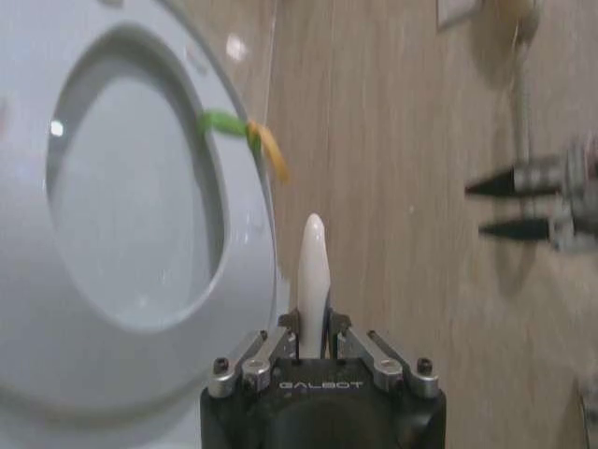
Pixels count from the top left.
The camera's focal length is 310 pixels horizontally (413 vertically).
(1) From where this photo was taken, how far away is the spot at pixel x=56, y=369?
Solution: around 280mm
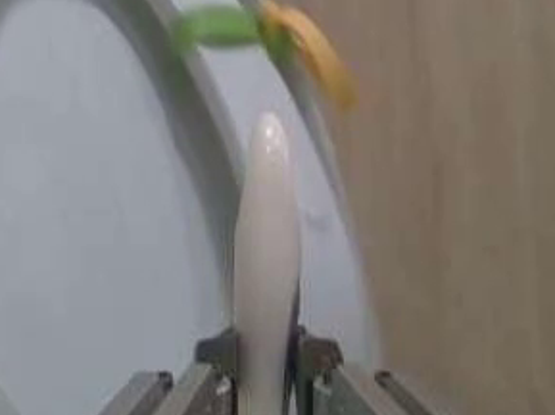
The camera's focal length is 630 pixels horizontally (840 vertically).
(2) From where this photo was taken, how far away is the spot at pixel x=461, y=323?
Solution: around 776mm
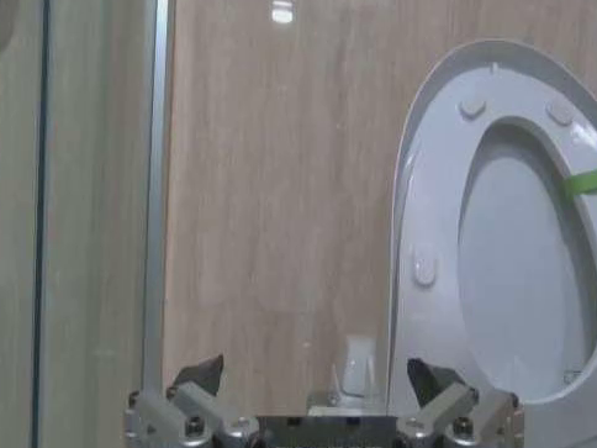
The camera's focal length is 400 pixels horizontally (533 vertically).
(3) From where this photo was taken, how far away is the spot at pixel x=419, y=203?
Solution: around 603mm
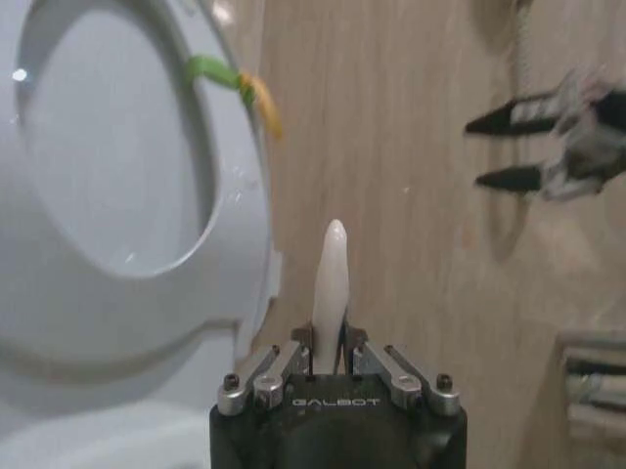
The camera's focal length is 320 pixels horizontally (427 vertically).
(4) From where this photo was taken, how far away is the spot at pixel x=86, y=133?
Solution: around 371mm
